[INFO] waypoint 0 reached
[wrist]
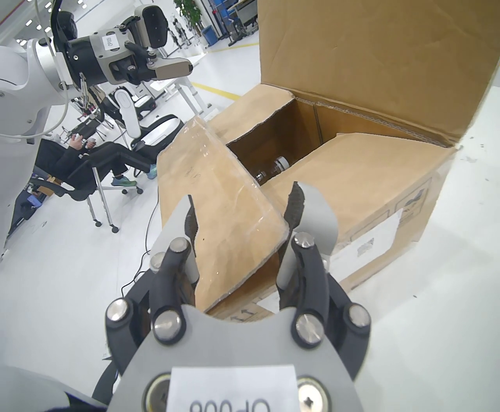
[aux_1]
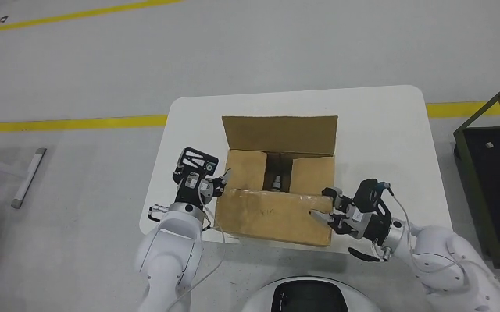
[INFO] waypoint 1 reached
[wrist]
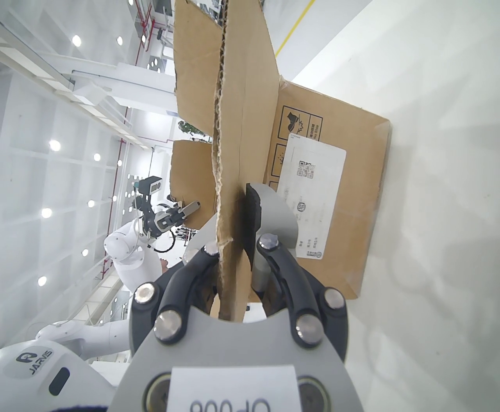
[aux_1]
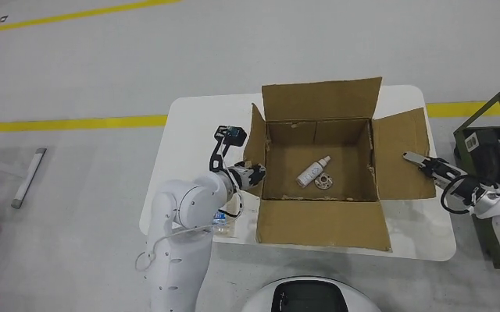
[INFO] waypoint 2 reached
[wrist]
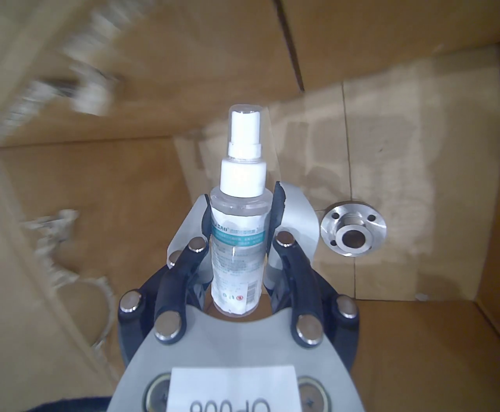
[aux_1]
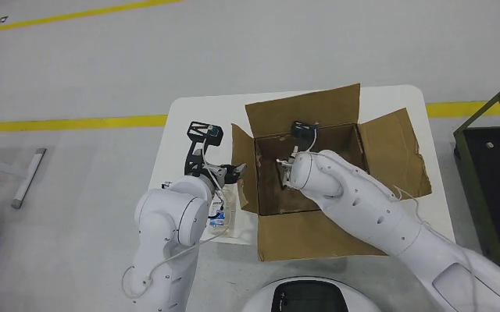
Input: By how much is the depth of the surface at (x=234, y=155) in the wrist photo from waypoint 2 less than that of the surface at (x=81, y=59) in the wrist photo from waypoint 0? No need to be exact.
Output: 12 cm
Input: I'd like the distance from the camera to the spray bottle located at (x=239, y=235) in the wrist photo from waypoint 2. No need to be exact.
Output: 10 cm
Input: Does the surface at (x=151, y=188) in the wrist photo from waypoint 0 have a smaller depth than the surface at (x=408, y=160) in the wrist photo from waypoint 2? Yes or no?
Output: no
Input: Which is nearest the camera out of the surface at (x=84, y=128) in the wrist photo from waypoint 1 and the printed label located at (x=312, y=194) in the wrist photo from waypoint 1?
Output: the printed label located at (x=312, y=194) in the wrist photo from waypoint 1
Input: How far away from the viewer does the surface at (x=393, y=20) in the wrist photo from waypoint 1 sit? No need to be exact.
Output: 22 cm
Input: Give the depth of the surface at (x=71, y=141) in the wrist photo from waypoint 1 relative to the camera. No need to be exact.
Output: 566 cm
